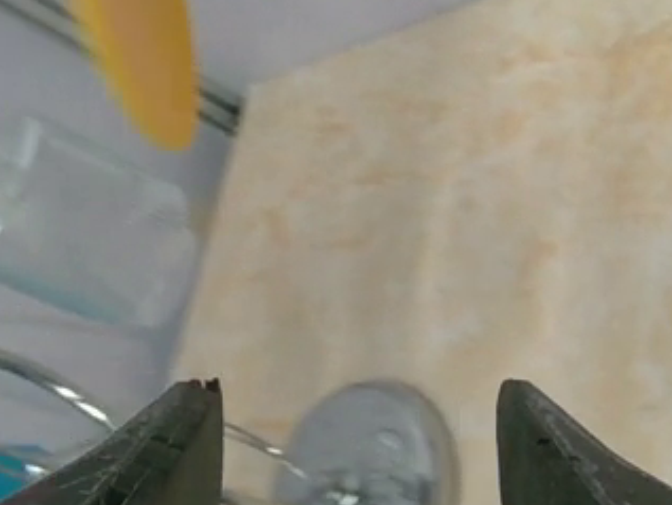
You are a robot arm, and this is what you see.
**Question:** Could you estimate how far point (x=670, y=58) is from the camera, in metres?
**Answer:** About 0.527 m from the camera.

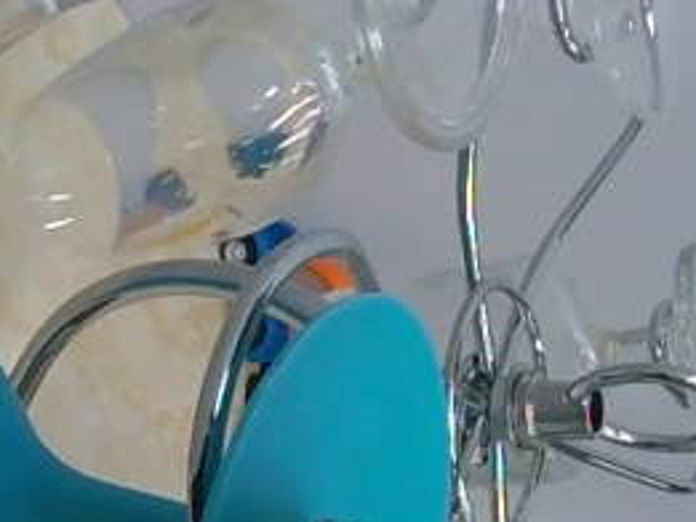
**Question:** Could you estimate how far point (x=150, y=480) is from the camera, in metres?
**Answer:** About 0.654 m from the camera.

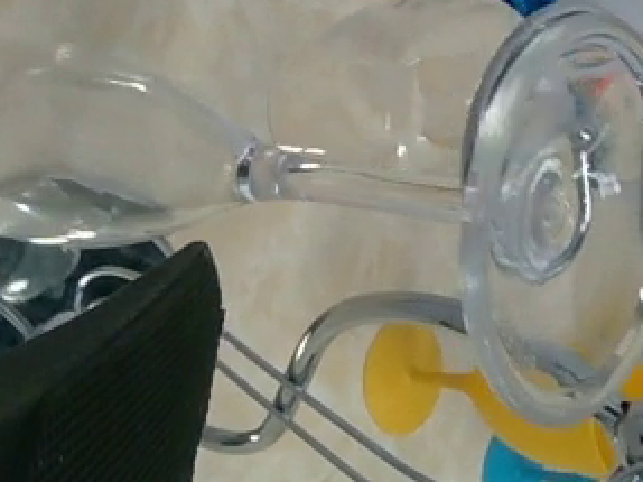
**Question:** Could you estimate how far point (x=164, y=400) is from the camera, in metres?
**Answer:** About 0.120 m from the camera.

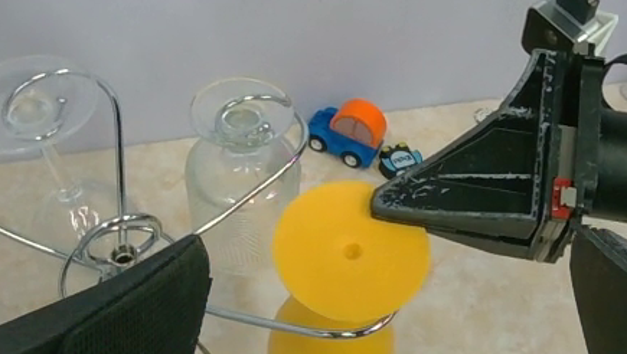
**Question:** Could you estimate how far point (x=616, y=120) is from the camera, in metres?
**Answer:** About 0.286 m from the camera.

